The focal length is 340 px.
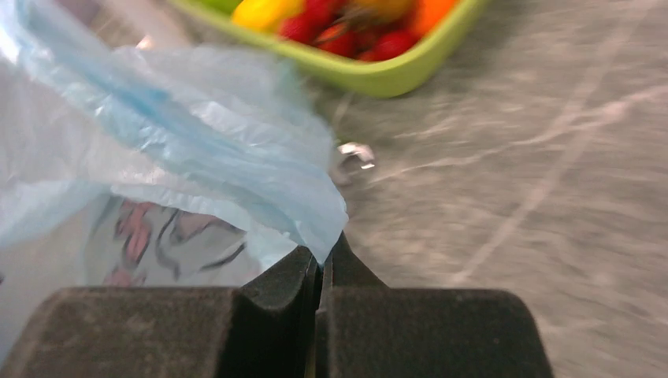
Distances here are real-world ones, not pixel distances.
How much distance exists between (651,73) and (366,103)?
0.241 meters

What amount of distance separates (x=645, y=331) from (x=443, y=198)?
160 millimetres

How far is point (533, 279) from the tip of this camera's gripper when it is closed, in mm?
191

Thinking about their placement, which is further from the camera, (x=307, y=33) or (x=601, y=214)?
(x=307, y=33)

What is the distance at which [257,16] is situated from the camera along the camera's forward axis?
0.368 metres

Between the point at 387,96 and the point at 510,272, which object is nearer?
the point at 510,272

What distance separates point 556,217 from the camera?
0.868 feet

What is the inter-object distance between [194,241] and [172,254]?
0.031m

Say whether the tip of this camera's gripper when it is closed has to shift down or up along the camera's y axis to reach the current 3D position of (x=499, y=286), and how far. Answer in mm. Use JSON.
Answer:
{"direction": "down", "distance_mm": 57}

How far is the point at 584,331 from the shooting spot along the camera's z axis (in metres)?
0.235

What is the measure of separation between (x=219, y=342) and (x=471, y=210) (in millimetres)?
282

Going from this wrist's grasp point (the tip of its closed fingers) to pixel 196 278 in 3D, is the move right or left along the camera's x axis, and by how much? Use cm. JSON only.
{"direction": "left", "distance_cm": 13.9}

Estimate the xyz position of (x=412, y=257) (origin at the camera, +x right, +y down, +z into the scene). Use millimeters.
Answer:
(60, 59, 286)

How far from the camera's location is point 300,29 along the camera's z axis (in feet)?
1.042

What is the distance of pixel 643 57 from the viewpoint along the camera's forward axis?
0.286m

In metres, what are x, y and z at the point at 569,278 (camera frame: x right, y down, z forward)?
(0.169, 0.067, 0.248)

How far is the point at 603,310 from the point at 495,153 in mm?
139

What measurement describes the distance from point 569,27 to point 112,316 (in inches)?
15.83

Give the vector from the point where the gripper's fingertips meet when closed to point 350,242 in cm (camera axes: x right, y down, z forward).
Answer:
(1.5, 3.1, 15.7)

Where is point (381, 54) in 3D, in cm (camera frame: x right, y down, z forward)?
(3.5, -11.1, 28.4)

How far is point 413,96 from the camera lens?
0.338 meters

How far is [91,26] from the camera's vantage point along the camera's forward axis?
0.562 m

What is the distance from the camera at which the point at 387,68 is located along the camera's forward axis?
262 millimetres

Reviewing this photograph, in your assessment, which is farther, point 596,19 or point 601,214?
point 596,19

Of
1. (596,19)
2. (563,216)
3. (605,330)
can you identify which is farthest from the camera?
(596,19)

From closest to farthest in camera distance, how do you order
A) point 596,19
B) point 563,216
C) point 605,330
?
1. point 605,330
2. point 563,216
3. point 596,19

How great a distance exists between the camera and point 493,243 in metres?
0.271
